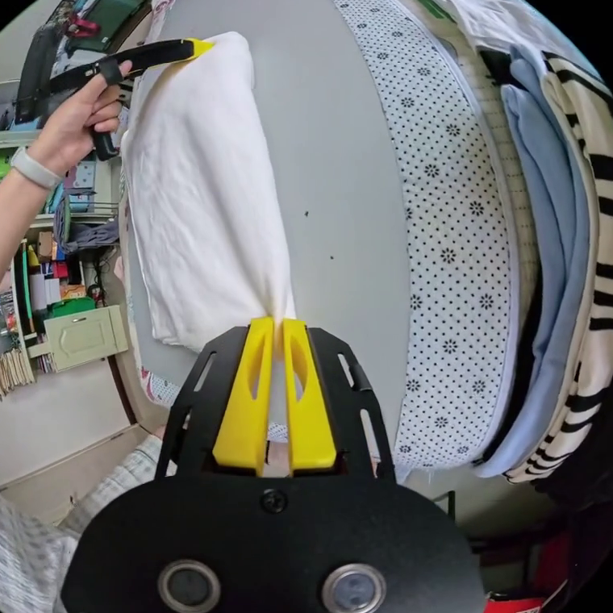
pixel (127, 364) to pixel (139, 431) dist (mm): 726
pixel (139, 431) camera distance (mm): 1586
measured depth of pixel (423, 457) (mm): 150
